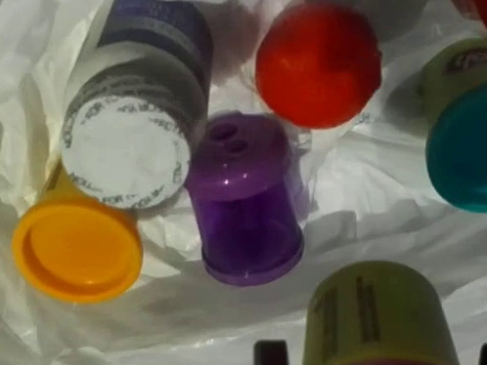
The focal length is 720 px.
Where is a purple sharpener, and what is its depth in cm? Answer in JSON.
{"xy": [243, 155], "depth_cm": 27.4}
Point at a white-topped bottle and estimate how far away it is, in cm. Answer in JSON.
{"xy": [139, 82], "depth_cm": 20.9}
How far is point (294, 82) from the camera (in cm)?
24.8
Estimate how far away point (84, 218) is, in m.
0.272
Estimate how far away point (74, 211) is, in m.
0.269
